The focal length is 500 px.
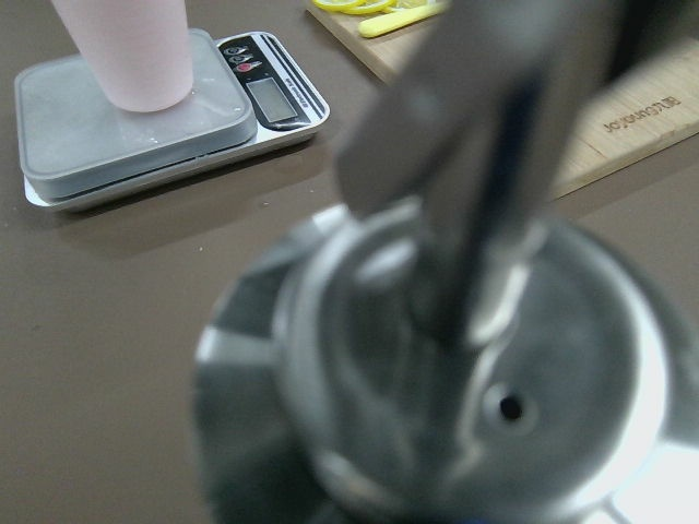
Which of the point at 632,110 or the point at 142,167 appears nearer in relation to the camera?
the point at 142,167

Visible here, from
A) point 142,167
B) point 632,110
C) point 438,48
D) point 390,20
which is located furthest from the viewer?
point 390,20

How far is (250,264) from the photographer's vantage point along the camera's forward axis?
10.92 inches

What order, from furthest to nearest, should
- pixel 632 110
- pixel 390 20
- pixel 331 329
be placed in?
pixel 390 20
pixel 632 110
pixel 331 329

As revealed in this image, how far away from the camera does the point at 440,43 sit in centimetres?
8.6

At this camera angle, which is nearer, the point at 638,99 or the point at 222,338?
the point at 222,338

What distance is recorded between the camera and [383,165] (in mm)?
113

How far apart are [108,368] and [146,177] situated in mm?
124

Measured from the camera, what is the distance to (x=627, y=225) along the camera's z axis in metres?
0.309

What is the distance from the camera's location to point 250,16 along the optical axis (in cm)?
49.4

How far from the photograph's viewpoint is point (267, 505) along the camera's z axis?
4.83 inches

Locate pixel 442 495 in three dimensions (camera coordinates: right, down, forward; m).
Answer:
(0.021, 0.053, 0.114)

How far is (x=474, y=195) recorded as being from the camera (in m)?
0.099

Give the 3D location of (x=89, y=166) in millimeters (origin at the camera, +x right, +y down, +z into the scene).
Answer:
(-157, -56, 302)

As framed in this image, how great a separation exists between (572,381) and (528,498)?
36 millimetres

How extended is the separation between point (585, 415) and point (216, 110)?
0.288 m

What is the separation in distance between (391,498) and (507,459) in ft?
0.096

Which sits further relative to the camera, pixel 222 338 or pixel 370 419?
pixel 222 338

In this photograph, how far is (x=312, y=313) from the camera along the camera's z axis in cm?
14.7

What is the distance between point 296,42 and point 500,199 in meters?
0.417

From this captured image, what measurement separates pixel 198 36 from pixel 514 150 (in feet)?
1.237

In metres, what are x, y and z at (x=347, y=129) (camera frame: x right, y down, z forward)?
(-0.002, -0.098, 0.376)

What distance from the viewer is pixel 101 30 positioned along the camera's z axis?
0.280m
